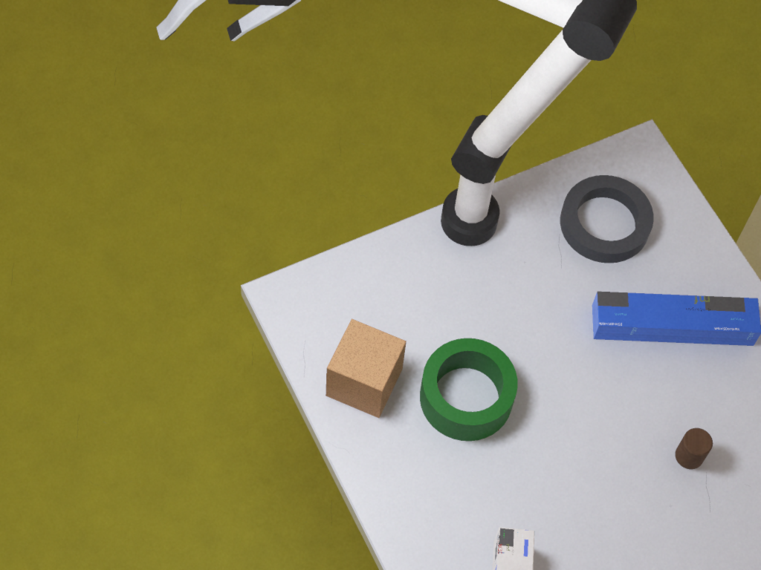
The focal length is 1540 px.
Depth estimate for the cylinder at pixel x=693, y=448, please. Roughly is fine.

1.7 metres

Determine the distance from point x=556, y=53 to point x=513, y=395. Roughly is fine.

0.4 metres

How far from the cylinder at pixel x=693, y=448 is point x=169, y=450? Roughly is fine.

1.2 metres

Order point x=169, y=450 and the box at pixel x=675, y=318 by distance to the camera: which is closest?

The box at pixel x=675, y=318

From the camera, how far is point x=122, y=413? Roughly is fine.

2.7 metres

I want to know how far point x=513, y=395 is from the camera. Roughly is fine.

1.7 metres

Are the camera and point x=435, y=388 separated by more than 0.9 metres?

Yes

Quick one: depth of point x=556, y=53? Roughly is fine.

1.5 metres

